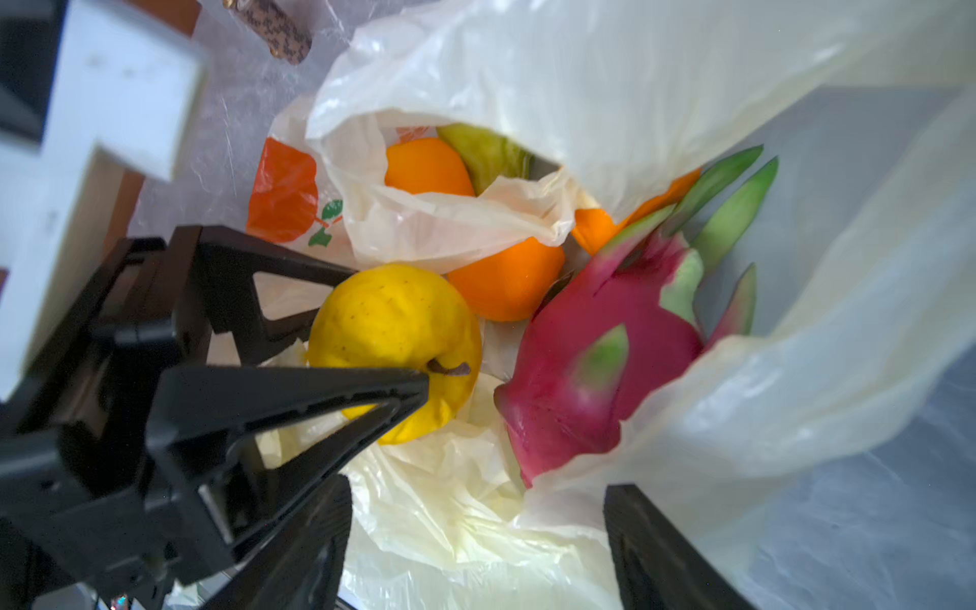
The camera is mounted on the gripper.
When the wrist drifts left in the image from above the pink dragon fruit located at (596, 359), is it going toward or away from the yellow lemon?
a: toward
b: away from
a
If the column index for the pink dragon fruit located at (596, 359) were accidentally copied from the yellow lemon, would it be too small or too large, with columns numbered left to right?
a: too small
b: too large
a
